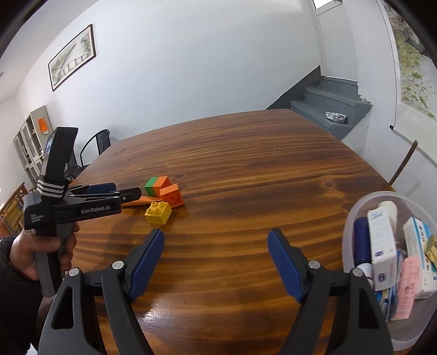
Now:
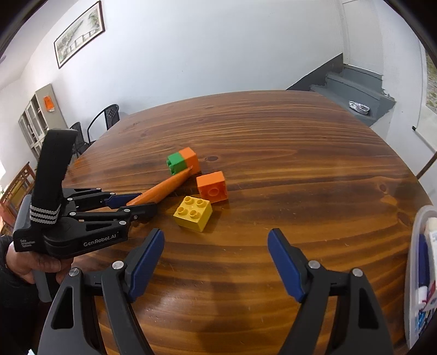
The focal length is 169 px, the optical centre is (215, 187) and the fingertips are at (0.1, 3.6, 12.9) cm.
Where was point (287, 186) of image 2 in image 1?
[232, 191]
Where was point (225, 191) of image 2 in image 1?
[180, 198]
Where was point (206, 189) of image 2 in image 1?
[166, 196]
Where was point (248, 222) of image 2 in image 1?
[197, 218]
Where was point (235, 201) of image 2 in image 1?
[189, 205]
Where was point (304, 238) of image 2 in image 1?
[237, 227]
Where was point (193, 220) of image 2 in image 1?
[156, 216]
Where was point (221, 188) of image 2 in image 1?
[177, 196]
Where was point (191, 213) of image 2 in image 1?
[156, 211]
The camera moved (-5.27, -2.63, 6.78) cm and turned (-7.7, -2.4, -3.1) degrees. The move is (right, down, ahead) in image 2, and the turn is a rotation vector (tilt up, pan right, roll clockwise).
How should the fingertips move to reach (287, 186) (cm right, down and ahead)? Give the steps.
In image 1: (232, 191)
Lens distortion: too large to triangulate
Depth ≈ 20.4 cm
Right of the camera ≈ 9.3 cm
Down from the camera ≈ -0.2 cm
Offset = (right, down, depth) - fingertips = (9.3, -0.2, 20.4) - (0.1, 3.6, 12.9) = (9.2, -3.8, 7.5) cm
If I closed now, would that point be between the fingertips? no
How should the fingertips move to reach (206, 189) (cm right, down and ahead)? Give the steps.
In image 1: (166, 196)
Lens distortion: small
Without the rotation = (166, 196) rotated by (7.7, 2.4, 3.1) degrees = (174, 171)
Parallax in x = 174 - 206 = -32 px
Pixels from centre = 174 - 215 = -41 px
Depth = (focal length · move right - pixels from centre · move ahead) / parallax = (169 · (-5.27) - (-41) · 6.78) / (-32) = (-890.63 - (-277.98)) / (-32) = -612.65 / (-32) = 19.1 cm
Right of the camera = (x - centre x) · depth / focal length = (206 - 215) · 19.1 / 169 = -1.0 cm
Down from the camera = (y - centre y) · depth / focal length = (189 - 187) · 19.1 / 169 = 0.2 cm
Offset = (right, down, depth) - fingertips = (-1.0, 0.2, 19.1) - (0.1, 3.6, 12.9) = (-1.1, -3.4, 6.2) cm
If I closed now, would that point be between the fingertips? no
